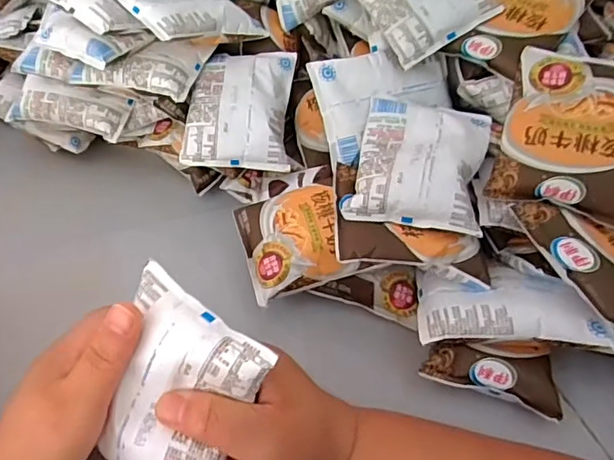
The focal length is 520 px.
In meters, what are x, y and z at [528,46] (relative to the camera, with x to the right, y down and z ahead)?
(0.177, -0.148, 0.431)

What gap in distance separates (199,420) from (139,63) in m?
0.327

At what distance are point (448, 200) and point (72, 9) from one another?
361 mm

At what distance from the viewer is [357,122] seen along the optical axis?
451 mm

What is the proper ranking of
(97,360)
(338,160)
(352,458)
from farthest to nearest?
1. (338,160)
2. (352,458)
3. (97,360)

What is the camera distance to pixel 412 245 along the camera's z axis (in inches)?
15.26

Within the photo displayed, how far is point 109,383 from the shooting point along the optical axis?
10.75 inches

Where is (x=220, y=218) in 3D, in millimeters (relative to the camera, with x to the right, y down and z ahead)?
(-85, -11, 498)

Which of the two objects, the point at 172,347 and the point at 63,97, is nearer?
the point at 172,347

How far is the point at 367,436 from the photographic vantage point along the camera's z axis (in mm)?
314

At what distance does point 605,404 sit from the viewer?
0.398 m

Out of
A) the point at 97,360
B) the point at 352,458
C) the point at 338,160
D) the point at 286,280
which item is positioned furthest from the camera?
the point at 338,160

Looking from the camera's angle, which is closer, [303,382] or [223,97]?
[303,382]

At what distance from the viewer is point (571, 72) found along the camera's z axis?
417mm

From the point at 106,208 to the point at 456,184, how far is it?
317mm

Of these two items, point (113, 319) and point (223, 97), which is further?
point (223, 97)

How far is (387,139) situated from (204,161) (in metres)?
0.160

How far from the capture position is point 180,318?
0.283 metres

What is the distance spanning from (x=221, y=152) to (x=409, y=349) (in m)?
0.229

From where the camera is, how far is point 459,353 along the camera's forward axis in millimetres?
390

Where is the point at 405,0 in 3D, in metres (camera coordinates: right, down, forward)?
(0.084, -0.196, 0.445)

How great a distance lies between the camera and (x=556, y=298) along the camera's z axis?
1.274 feet

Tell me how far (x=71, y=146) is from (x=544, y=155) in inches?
17.61
